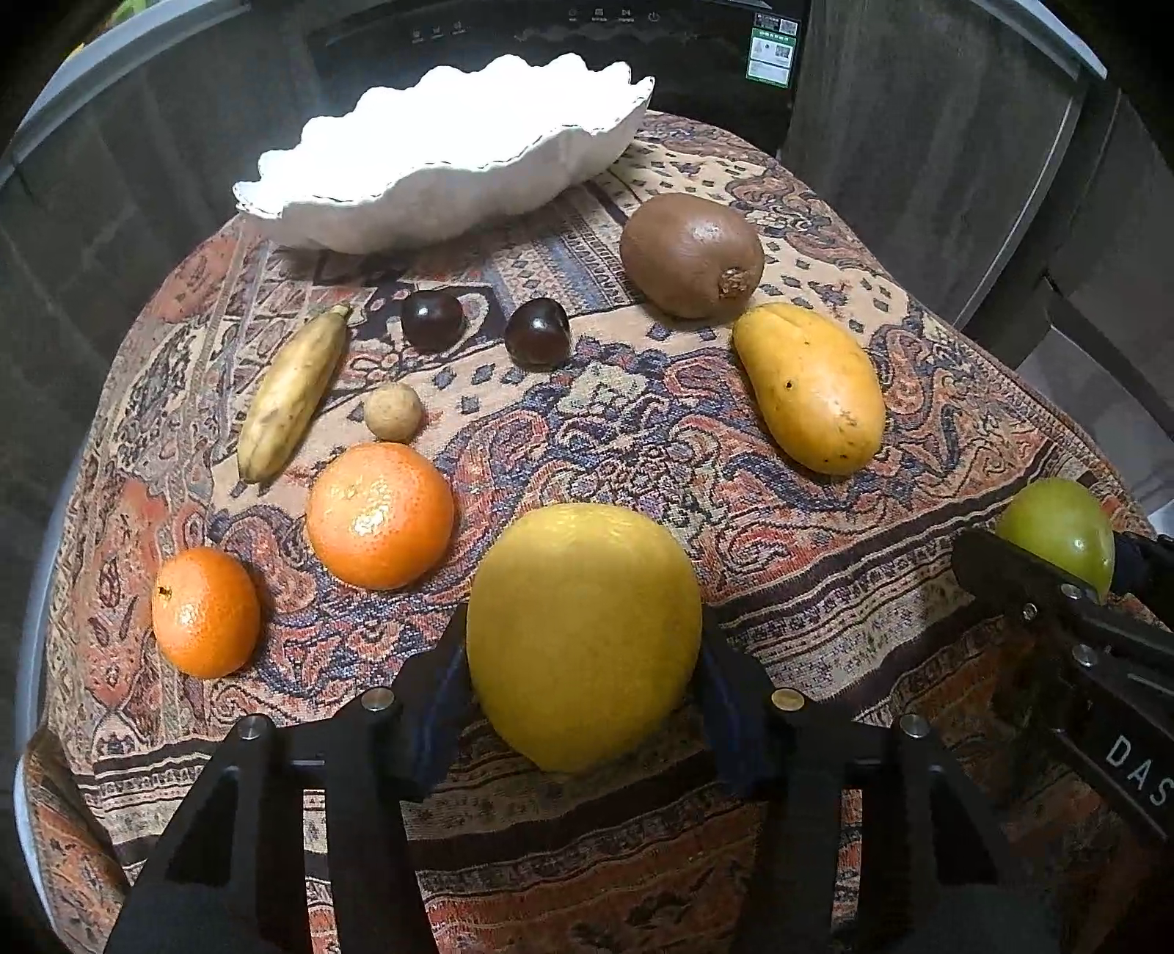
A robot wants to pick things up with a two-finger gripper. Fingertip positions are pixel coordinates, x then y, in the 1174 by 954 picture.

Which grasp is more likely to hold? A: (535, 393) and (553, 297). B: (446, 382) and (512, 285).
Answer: A

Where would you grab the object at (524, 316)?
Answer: [[481, 352], [597, 332]]

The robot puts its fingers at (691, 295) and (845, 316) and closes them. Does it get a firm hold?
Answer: No

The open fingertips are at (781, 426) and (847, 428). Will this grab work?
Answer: No

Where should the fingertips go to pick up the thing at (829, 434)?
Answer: [[696, 398], [891, 393]]

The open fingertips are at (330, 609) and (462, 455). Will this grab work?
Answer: Yes

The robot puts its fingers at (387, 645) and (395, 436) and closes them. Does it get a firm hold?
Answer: Yes

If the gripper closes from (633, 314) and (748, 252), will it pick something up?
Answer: Yes

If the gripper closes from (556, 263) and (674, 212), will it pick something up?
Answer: No

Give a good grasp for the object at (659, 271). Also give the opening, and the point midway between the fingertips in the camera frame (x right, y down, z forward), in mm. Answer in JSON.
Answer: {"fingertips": [[616, 243], [758, 319]], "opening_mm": 77, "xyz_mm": [44, -96, 174]}

